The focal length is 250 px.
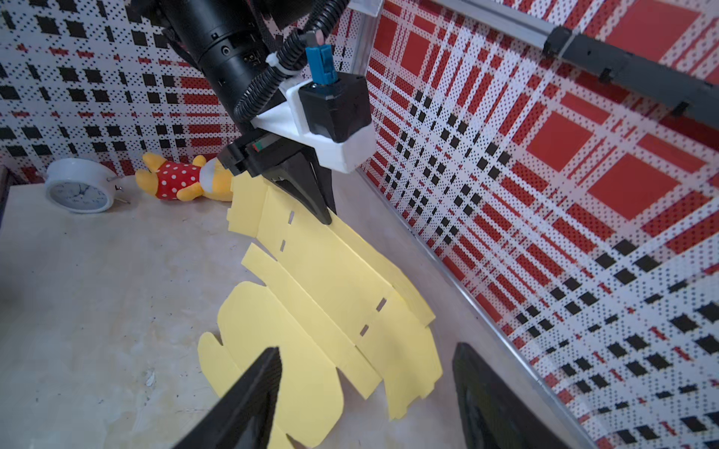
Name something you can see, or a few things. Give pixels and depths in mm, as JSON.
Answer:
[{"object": "white clock", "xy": [79, 186], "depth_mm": 418}]

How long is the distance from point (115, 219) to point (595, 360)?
0.907 meters

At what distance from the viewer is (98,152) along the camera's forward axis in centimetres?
53.5

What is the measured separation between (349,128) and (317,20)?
5.1 centimetres

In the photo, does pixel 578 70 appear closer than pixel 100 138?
Yes

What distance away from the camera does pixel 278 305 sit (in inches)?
13.10

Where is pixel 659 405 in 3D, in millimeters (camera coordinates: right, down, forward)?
(466, 277, 396)

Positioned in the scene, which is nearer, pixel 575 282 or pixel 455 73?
pixel 575 282

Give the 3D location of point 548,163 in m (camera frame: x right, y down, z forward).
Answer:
(0.322, -0.091, 0.440)

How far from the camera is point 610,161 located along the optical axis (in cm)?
37.6

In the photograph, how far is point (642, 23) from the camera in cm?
31.9

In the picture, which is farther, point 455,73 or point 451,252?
point 451,252

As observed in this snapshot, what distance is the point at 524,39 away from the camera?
1.300 feet

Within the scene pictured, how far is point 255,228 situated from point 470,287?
0.527m

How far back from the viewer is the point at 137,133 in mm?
551

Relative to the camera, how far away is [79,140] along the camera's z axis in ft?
1.658

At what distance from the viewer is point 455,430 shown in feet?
1.292

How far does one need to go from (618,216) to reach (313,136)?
1.577 feet
